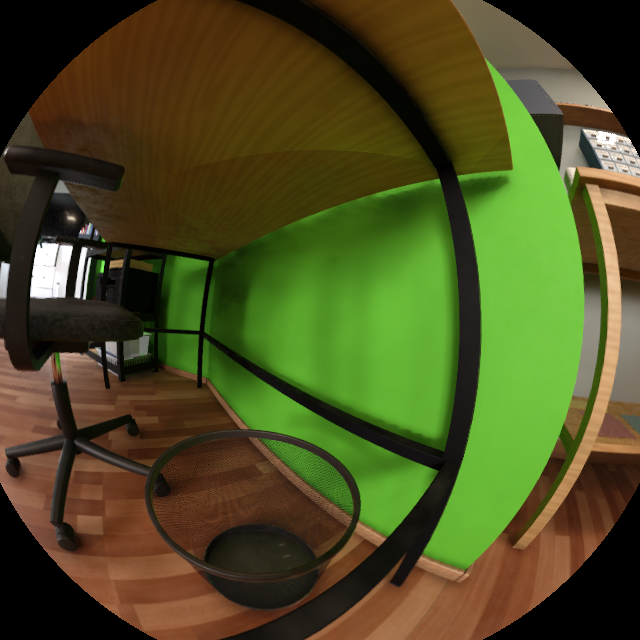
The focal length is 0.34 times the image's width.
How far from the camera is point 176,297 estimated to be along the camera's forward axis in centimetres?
119.3

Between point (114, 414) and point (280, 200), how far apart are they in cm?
100.9

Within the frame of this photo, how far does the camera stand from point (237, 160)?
270 millimetres

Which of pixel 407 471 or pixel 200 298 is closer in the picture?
pixel 407 471

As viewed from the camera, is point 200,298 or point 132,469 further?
point 200,298

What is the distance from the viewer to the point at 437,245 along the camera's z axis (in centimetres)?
29.3

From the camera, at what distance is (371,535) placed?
295 millimetres

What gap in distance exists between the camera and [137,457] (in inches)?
15.71

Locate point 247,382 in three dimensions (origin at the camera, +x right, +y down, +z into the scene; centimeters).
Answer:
(-26.5, 22.9, 73.9)

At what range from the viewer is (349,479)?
0.22 meters

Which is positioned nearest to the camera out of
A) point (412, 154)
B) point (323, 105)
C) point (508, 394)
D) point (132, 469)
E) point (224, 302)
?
point (323, 105)

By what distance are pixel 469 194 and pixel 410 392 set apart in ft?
1.10

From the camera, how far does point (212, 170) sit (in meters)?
0.29

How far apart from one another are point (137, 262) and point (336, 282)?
4.166ft

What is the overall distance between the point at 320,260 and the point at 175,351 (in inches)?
48.76

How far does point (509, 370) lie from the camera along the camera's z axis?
0.672ft

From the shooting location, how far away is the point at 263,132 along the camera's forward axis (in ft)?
0.68

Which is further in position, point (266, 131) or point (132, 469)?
point (132, 469)

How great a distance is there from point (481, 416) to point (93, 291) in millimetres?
2887

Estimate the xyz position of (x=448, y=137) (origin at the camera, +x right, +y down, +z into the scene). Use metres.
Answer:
(0.160, -0.227, 0.166)

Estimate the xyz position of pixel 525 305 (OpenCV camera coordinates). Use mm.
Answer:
(271, -19, 193)

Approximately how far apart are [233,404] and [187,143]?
0.92 m

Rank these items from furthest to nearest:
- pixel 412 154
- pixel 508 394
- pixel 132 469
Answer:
pixel 132 469 > pixel 412 154 > pixel 508 394
